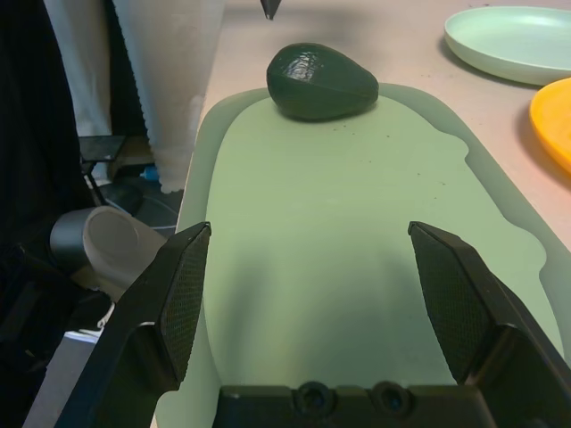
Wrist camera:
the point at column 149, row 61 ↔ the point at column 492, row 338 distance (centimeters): 120.5
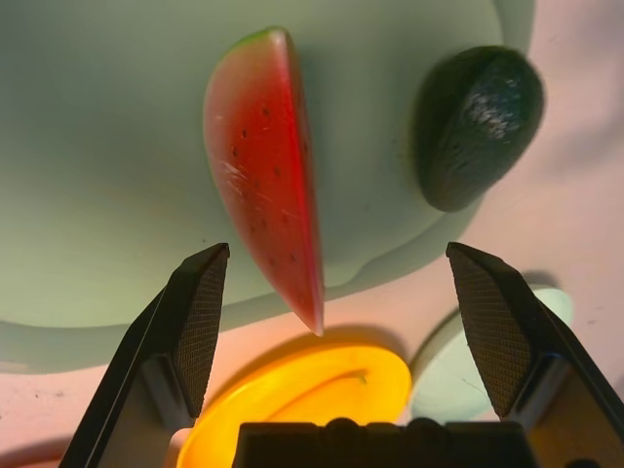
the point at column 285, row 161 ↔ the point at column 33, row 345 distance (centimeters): 17.7
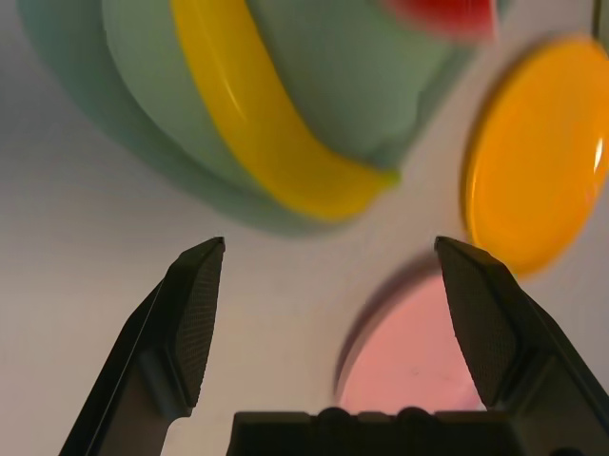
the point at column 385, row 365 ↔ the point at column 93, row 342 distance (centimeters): 21.8
